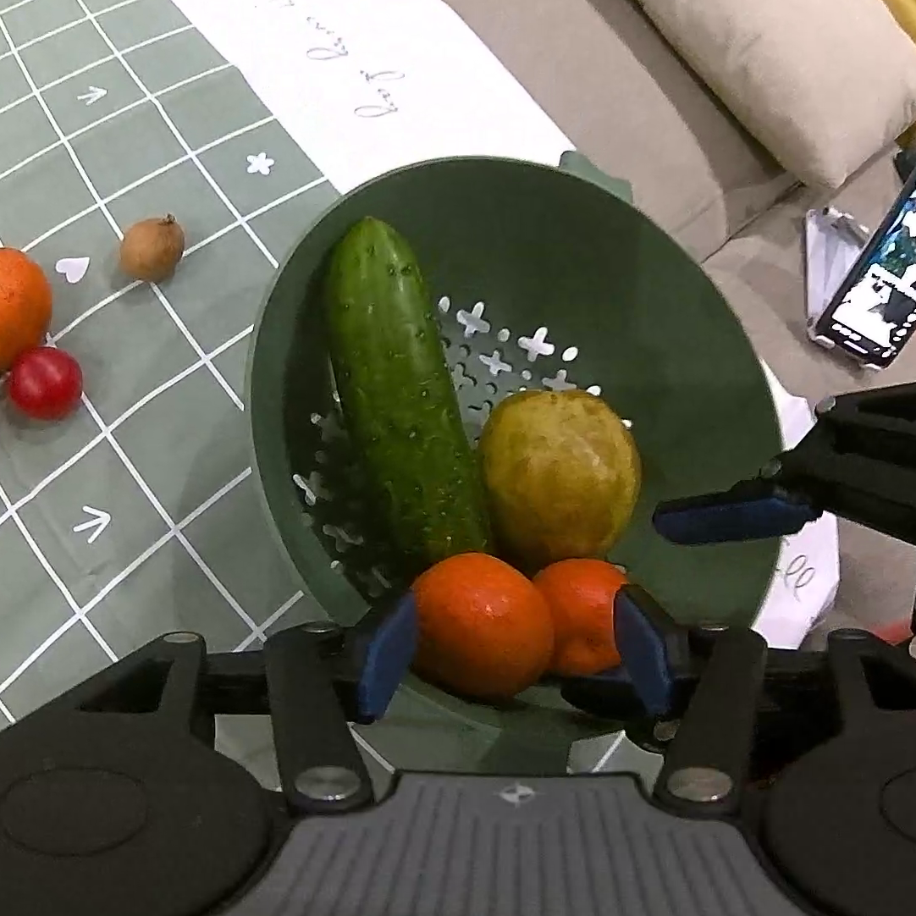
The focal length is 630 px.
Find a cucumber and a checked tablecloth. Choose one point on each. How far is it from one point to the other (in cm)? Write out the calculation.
Cucumber: pixel (392, 391), depth: about 19.2 cm
Checked tablecloth: pixel (48, 521), depth: about 18.4 cm
Offset across the image: about 14.0 cm
Depth offset = 19.2 - 18.4 = 0.8 cm
Straight-line distance = sqrt(offset across the image^2 + depth offset^2) = sqrt(14.0^2 + 0.8^2) = 14.0 cm
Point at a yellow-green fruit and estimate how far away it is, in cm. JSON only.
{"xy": [565, 469], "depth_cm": 21.5}
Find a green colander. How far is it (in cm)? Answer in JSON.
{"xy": [553, 215], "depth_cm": 23.9}
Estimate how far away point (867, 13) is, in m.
0.453
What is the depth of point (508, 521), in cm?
22.3
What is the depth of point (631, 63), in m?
0.408
